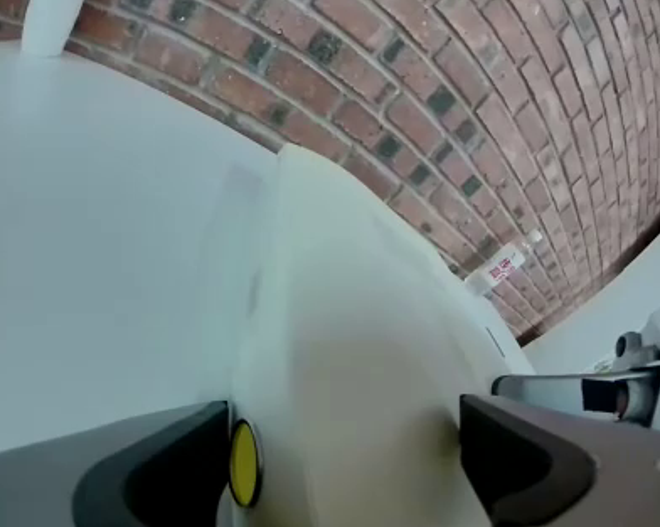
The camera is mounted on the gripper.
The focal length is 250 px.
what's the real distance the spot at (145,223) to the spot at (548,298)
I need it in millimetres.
About 1242 mm, straight-line.
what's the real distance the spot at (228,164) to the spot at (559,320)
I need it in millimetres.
About 1574 mm, straight-line.
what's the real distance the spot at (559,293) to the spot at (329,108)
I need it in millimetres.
About 1134 mm, straight-line.
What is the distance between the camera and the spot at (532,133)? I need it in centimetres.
Estimated at 39.3 cm.
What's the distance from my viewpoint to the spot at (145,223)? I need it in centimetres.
It's 15.8 cm away.
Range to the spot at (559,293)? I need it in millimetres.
The spot at (559,293) sits about 826 mm away.
